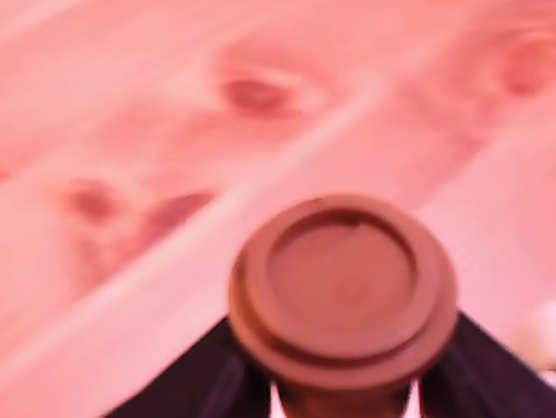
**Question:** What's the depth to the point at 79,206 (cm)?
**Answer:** 25.2 cm or so.

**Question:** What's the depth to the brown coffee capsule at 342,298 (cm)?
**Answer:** 10.2 cm or so.

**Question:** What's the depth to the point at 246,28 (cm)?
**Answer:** 29.8 cm or so.

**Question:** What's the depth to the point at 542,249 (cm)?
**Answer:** 26.8 cm or so.

